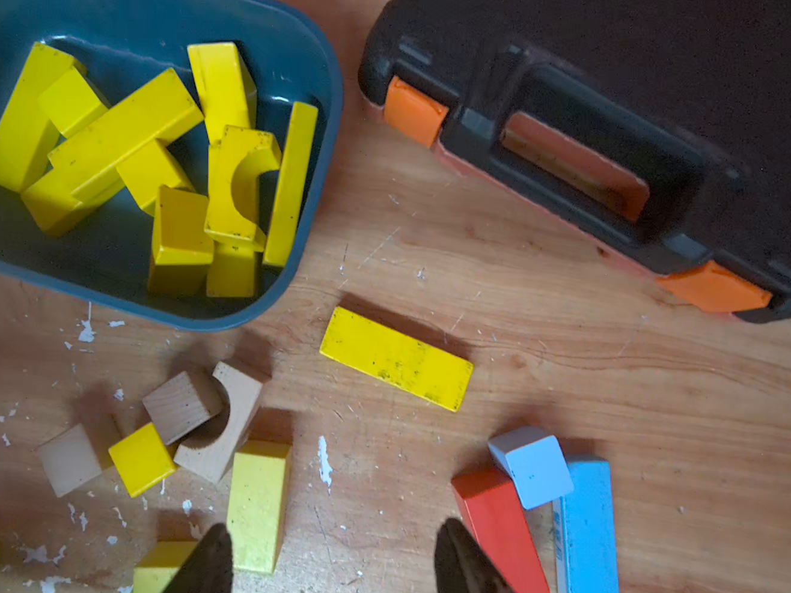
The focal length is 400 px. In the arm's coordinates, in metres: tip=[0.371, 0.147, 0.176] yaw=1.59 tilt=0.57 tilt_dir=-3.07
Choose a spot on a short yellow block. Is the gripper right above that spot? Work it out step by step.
Short yellow block: pixel (412, 365)
Where the gripper would land: (349, 429)
Offset right in the image: about 0.038 m
Offset up in the image: about 0.037 m
Image right, in the arm's axes = (cos(yaw), sin(yaw)) = (cos(1.59), sin(1.59)) = (-0.019, 1.000)
Image up, in the arm's axes = (-sin(yaw), cos(yaw)) = (-1.000, -0.019)
Move = offset right * image right + offset up * image up = 0.038 * (-0.019, 1.000) + 0.037 * (-1.000, -0.019) = (-0.038, 0.037) m
New position = tip + move = (0.371, 0.147) + (-0.038, 0.037) = (0.333, 0.184) m
Length of the move = sqrt((-0.038)^2 + 0.037^2) = 0.053 m
Lined up (within 0.02 m)? 0.053 >= 0.02, so no
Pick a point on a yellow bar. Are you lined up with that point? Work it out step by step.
Yellow bar: pixel (303, 118)
Where the gripper would land: (349, 429)
Offset right in the image: about -0.028 m
Offset up in the image: about 0.172 m
Image right, in the arm's axes = (cos(yaw), sin(yaw)) = (cos(1.59), sin(1.59)) = (-0.019, 1.000)
Image up, in the arm's axes = (-sin(yaw), cos(yaw)) = (-1.000, -0.019)
Move = offset right * image right + offset up * image up = -0.028 * (-0.019, 1.000) + 0.172 * (-1.000, -0.019) = (-0.171, -0.031) m
New position = tip + move = (0.371, 0.147) + (-0.171, -0.031) = (0.200, 0.116) m
Length of the move = sqrt((-0.171)^2 + (-0.031)^2) = 0.174 m
Lined up (within 0.02 m)? 0.174 >= 0.02, so no
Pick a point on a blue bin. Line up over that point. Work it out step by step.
Blue bin: pixel (123, 15)
Where the gripper would land: (349, 429)
Offset right in the image: about -0.140 m
Offset up in the image: about 0.236 m
Image right, in the arm's axes = (cos(yaw), sin(yaw)) = (cos(1.59), sin(1.59)) = (-0.019, 1.000)
Image up, in the arm's axes = (-sin(yaw), cos(yaw)) = (-1.000, -0.019)
Move = offset right * image right + offset up * image up = -0.140 * (-0.019, 1.000) + 0.236 * (-1.000, -0.019) = (-0.233, -0.144) m
New position = tip + move = (0.371, 0.147) + (-0.233, -0.144) = (0.138, 0.003) m
Length of the move = sqrt((-0.233)^2 + (-0.144)^2) = 0.274 m
Already lined up (within 0.02 m)? 0.274 >= 0.02, so no
